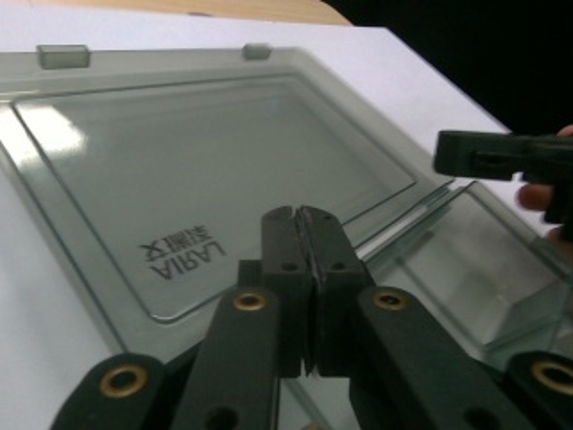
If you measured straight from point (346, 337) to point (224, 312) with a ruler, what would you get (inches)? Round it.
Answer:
1 inch.
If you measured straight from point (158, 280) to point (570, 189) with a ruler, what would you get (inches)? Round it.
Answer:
8 inches.
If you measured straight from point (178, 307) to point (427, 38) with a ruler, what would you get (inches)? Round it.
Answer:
35 inches.
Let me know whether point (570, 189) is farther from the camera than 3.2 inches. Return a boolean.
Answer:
True
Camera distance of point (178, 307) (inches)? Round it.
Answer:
5 inches.
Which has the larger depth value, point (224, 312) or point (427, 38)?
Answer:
Point (427, 38).
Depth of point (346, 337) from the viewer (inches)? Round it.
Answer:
3 inches.
